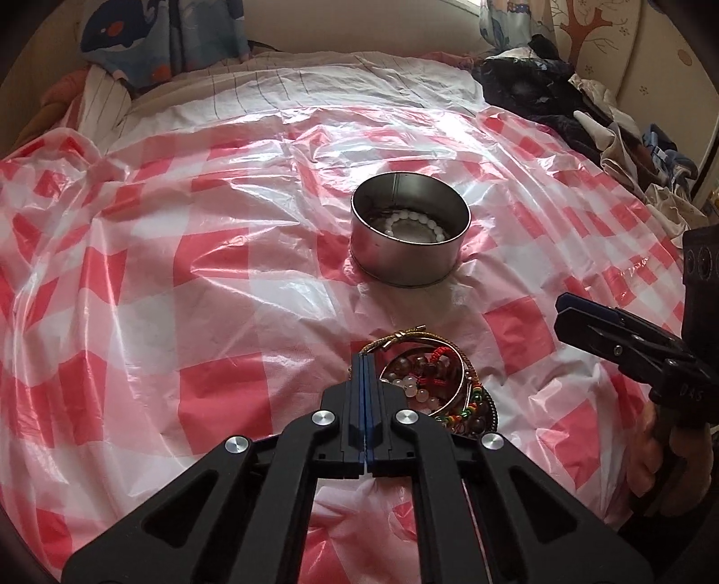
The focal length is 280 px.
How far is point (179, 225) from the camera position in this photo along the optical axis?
0.191 metres

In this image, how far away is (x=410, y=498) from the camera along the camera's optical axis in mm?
119

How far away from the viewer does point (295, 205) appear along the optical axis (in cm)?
23.0

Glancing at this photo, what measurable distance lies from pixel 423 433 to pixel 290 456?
0.037 meters

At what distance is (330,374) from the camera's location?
0.154 m

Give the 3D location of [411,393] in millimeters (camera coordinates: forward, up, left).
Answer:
(150, -58, -31)

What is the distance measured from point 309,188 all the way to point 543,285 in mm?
247

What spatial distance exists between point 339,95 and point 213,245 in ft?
1.723

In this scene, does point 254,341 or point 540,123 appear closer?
point 254,341

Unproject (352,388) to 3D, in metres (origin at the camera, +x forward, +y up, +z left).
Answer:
(0.096, -0.035, 0.002)

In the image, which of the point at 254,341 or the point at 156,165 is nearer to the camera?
the point at 254,341

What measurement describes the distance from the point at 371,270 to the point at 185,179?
0.198 m

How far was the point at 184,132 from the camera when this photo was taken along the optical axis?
0.968 feet

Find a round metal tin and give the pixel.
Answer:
(409, 235)

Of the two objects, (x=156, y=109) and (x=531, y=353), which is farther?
(x=156, y=109)

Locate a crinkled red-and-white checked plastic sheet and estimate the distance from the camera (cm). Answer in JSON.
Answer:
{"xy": [179, 251], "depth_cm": 17.0}

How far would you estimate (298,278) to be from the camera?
0.633ft

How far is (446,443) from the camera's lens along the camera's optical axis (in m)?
0.064

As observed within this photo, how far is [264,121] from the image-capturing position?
33.6cm
